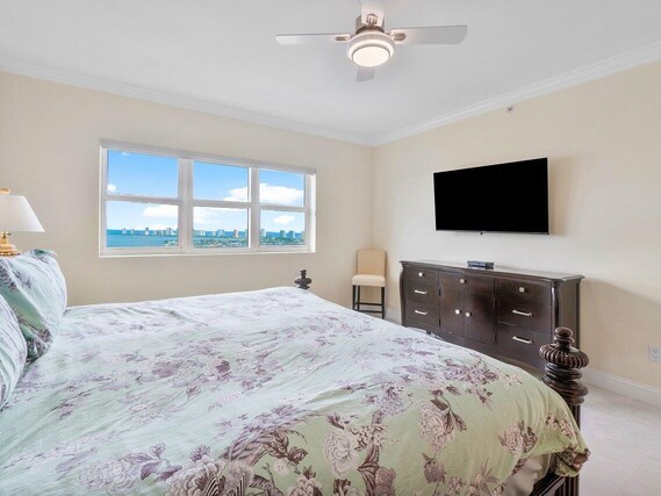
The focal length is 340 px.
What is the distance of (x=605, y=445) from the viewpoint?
1.94 m

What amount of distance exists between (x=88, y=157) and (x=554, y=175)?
4210 millimetres

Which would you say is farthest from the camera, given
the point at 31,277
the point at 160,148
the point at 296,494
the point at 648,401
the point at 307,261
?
the point at 307,261

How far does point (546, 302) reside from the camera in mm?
2612

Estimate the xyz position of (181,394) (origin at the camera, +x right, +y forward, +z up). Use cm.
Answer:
(-44, 101, -44)

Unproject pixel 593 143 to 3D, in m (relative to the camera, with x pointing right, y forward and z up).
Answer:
(2.16, 2.74, 0.86)

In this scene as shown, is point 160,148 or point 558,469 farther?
point 160,148

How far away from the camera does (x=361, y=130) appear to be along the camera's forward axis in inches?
176

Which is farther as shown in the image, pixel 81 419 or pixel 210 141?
pixel 210 141

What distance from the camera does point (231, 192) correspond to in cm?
394

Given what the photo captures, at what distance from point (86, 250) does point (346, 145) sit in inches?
128

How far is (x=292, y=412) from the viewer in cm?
87

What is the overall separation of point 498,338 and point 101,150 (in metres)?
4.02

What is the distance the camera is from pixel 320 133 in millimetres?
4369

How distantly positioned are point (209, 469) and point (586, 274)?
10.5ft

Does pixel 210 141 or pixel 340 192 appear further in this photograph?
pixel 340 192

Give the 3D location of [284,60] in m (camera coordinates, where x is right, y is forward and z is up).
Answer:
(-0.37, 2.68, 1.49)

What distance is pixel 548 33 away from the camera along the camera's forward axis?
227cm

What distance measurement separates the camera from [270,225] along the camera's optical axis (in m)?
4.20

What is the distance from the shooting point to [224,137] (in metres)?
3.75

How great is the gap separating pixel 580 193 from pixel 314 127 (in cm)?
294

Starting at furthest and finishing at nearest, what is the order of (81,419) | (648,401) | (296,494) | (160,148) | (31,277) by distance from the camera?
1. (160,148)
2. (648,401)
3. (31,277)
4. (81,419)
5. (296,494)

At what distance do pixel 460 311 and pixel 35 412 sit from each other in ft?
10.3
